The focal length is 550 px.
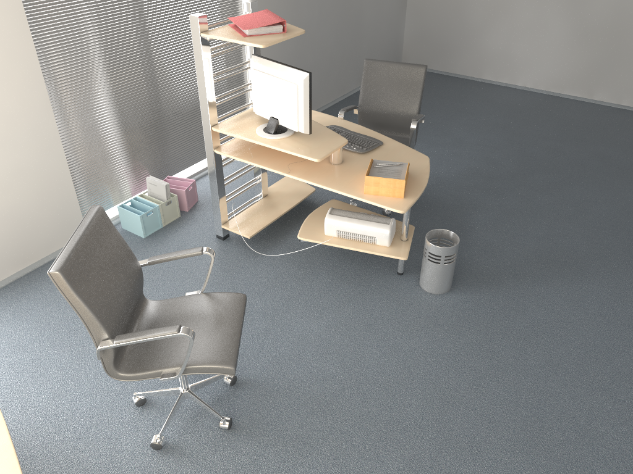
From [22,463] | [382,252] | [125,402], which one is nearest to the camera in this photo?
[22,463]

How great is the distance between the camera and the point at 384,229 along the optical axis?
3394 mm

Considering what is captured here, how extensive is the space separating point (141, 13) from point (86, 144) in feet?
3.31

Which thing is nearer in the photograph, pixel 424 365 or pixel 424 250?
pixel 424 365

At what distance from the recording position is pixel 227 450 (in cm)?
258

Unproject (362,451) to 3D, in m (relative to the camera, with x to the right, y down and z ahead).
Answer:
(0.22, 1.01, 2.58)

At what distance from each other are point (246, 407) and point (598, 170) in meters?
3.92

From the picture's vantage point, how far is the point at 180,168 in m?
4.72

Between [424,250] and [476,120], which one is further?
[476,120]

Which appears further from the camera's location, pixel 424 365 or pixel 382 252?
pixel 382 252

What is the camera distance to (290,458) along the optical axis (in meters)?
2.55

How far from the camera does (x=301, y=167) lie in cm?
340

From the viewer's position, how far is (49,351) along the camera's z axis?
3.10m

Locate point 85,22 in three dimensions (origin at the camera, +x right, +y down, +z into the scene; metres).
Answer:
(-1.50, -1.40, 3.57)

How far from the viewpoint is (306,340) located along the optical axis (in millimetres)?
3179

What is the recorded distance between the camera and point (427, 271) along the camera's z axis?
11.4 feet

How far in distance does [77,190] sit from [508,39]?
5252mm

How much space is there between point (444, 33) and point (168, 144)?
4215 millimetres

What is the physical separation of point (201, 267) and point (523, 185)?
282cm

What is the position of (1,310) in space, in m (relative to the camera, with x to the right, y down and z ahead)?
(-1.95, 0.46, 3.39)

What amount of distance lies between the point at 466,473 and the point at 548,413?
1.93ft

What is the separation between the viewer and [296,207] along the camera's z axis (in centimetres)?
442

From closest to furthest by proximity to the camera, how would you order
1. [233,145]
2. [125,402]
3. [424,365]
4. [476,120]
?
1. [125,402]
2. [424,365]
3. [233,145]
4. [476,120]
